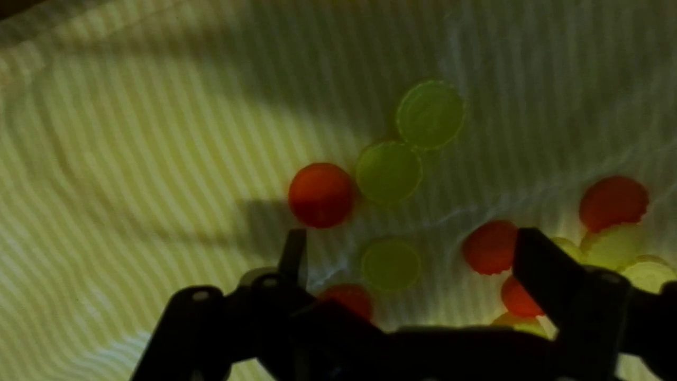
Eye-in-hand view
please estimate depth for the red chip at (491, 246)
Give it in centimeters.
roughly 20.1 centimeters

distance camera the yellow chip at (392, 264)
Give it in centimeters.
roughly 20.3 centimeters

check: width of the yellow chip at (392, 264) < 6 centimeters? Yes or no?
yes

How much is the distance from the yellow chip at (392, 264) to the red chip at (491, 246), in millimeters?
roughly 52 millimeters

